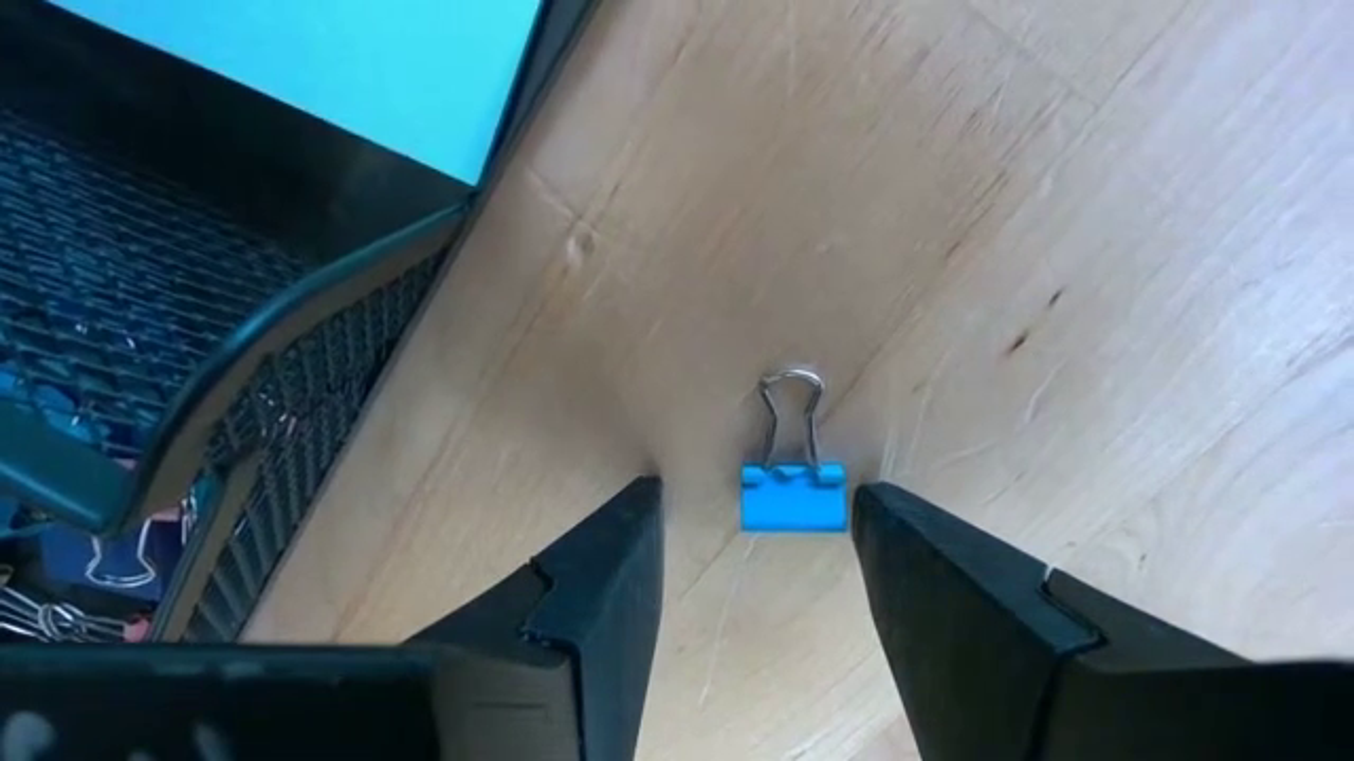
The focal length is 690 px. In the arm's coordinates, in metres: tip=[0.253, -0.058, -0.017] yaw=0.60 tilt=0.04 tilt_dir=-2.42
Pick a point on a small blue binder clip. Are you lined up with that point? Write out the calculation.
Small blue binder clip: at (794, 495)
Going straight down, the gripper lands at: (746, 506)
Gap right in the picture: about 0.007 m
Gap up in the picture: about 0.004 m
Picture right, in the arm's axes = (cos(yaw), sin(yaw)) = (cos(0.60), sin(0.60)) = (0.825, 0.565)
Picture up, in the arm's axes = (-sin(yaw), cos(yaw)) = (-0.565, 0.825)
Move = gap right * picture right + gap up * picture up = 0.007 * (0.825, 0.565) + 0.004 * (-0.565, 0.825) = (0.004, 0.007) m
Target = tip + move = (0.253, -0.058) + (0.004, 0.007) = (0.257, -0.051) m
Distance to move = sqrt(0.004^2 + 0.007^2) = 0.008 m
Lined up (within 0.02 m)? 0.008 < 0.02, so yes
